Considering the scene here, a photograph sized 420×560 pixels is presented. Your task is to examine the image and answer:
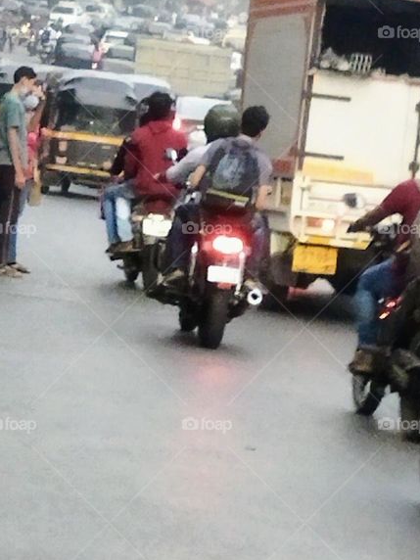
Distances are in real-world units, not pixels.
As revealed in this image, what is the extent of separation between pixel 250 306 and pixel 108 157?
1659cm

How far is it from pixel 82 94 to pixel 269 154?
43.8 feet

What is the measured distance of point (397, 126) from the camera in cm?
2086

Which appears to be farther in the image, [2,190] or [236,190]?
[2,190]

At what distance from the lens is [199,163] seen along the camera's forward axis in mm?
16621

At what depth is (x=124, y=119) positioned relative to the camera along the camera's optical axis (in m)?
34.5

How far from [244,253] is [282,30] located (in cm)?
599

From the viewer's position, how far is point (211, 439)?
469 inches

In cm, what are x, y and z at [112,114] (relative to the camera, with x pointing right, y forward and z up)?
(-146, 3457, 247)

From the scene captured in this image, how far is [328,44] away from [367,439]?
9612 millimetres

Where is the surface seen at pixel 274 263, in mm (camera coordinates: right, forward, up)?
(579, 20792, 144)

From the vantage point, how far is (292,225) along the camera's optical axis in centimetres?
2034

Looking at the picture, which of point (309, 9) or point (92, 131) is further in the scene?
point (92, 131)

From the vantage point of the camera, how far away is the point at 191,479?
10.6 metres

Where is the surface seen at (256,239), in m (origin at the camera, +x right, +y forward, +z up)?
(0.33, 16.73, 0.29)

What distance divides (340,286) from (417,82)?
224 centimetres

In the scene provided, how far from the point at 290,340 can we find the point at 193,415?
18.7 ft

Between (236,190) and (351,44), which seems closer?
(236,190)

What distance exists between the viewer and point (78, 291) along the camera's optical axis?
64.5 feet

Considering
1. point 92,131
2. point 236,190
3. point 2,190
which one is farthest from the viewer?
point 92,131

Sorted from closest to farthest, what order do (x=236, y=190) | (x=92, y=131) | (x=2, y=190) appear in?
(x=236, y=190) < (x=2, y=190) < (x=92, y=131)

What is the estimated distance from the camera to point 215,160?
16435 mm

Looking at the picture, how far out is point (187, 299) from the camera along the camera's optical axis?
55.2ft
